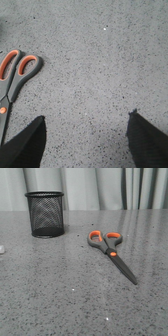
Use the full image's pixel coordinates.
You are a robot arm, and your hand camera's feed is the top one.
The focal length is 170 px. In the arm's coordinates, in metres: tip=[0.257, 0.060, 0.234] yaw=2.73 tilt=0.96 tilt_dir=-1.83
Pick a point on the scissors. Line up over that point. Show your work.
Scissors: pixel (11, 91)
Spot straight below the gripper: (110, 156)
Offset right in the picture ≈ -0.150 m
Offset up in the picture ≈ 0.107 m
Picture right, in the arm's axes = (cos(yaw), sin(yaw)) = (cos(2.73), sin(2.73)) = (-0.916, 0.400)
Picture up, in the arm's axes = (-sin(yaw), cos(yaw)) = (-0.400, -0.916)
Move = offset right · picture right + offset up · picture up = -0.150 · (-0.916, 0.400) + 0.107 · (-0.400, -0.916) = (0.095, -0.158) m
New position = tip + move = (0.257, 0.060) + (0.095, -0.158) = (0.352, -0.098) m
Distance to move = √(0.095² + (-0.158)²) = 0.184 m
Lined up before moving (within 0.02 m)? 0.184 ≥ 0.02, so no
